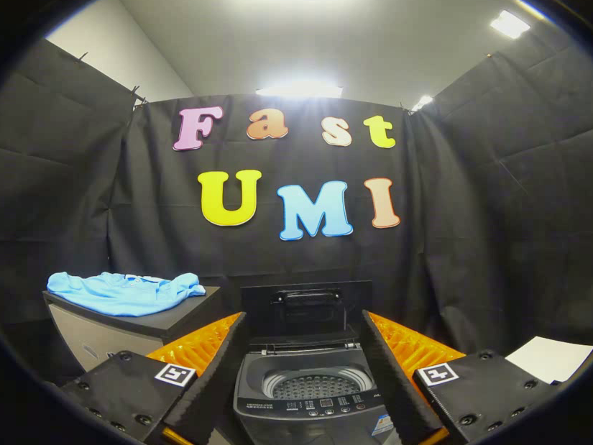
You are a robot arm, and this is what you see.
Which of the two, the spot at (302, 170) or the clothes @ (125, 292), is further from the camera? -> spot at (302, 170)
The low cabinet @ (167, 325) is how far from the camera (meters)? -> 0.305
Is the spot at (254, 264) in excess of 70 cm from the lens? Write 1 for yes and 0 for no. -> 1
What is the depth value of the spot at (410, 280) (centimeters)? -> 112.2
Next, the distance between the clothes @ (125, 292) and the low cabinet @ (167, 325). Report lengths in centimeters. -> 17.7
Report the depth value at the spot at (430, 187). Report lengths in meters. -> 1.123
